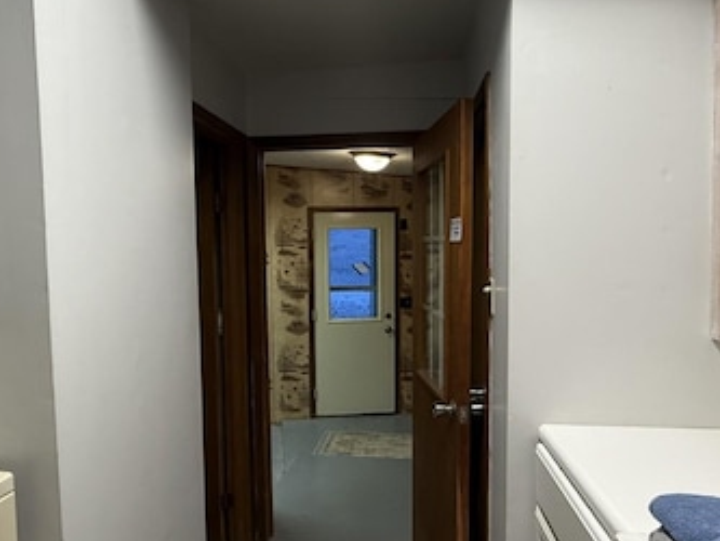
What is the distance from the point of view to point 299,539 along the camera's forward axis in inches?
109

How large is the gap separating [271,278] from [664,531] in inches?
166

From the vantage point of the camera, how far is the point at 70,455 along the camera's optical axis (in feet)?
3.71

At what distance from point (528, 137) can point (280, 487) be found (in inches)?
110

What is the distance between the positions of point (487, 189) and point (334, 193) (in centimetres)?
319

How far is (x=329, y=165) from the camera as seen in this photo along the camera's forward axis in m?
4.67

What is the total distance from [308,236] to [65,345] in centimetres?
377

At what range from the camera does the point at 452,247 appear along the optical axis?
6.04 ft

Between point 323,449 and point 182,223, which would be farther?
point 323,449

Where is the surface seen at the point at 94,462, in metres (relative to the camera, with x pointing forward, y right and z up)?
(1.21, -0.60, -0.43)

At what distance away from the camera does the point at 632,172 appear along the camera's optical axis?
1445mm

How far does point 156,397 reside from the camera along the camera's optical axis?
1.52m

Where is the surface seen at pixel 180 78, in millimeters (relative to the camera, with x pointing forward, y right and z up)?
(1724, -566, 596)

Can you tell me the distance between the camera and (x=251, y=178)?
2680mm

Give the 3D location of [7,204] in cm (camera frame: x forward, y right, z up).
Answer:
(108, -71, 13)

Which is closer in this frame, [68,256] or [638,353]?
[68,256]

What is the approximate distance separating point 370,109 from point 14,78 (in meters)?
1.84

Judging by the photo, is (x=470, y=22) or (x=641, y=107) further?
(x=470, y=22)

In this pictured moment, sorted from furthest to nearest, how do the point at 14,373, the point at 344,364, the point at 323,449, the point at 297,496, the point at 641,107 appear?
1. the point at 344,364
2. the point at 323,449
3. the point at 297,496
4. the point at 641,107
5. the point at 14,373

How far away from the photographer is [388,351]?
495cm

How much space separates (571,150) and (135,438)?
135 cm

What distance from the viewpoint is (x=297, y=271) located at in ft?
16.0

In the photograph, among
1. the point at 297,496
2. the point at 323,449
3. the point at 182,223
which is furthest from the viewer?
the point at 323,449
